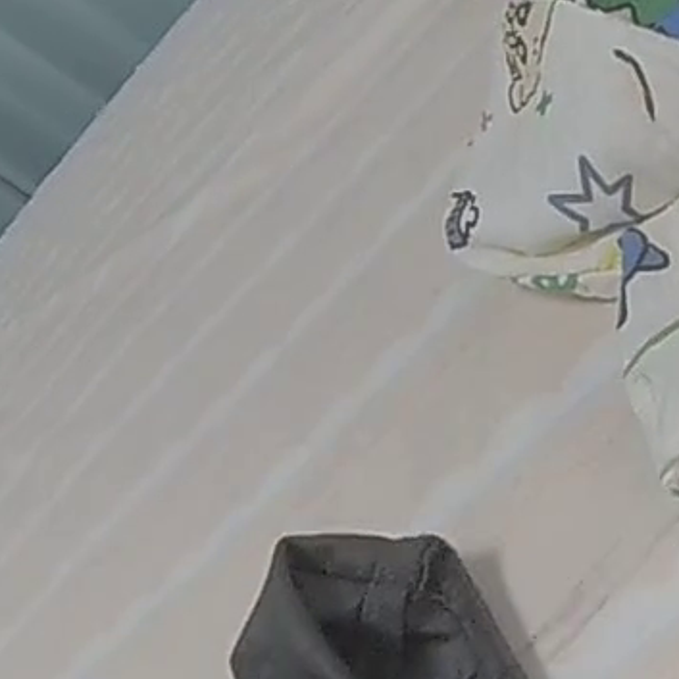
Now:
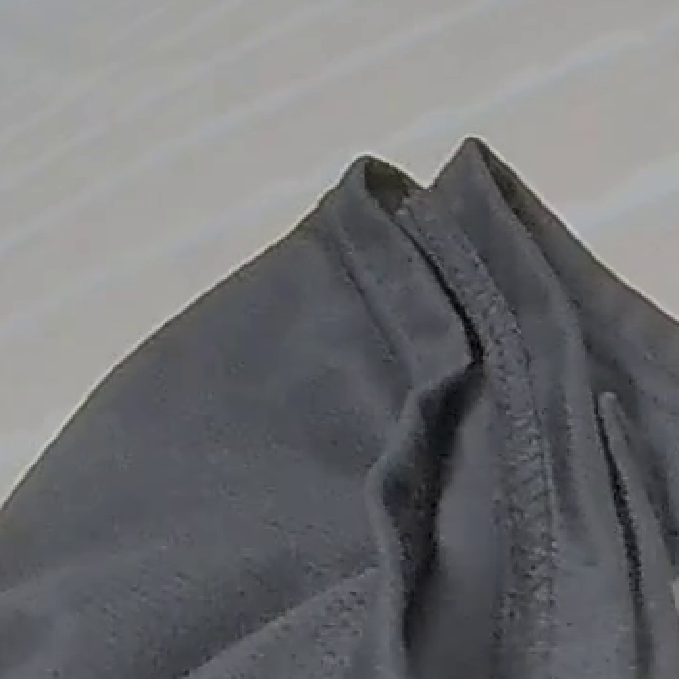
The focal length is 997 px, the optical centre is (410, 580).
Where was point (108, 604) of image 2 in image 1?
out of view
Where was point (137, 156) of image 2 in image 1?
[82, 537]
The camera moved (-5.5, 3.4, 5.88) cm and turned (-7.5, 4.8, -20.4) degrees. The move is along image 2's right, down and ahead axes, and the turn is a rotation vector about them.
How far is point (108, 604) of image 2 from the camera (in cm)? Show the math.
Match in image 1: out of view, so can't triangulate
Depth by eye ~ 19.1 cm
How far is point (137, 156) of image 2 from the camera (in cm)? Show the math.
Match in image 1: (82, 537)
Lens distortion: too large to triangulate
Depth by eye ~ 38.0 cm
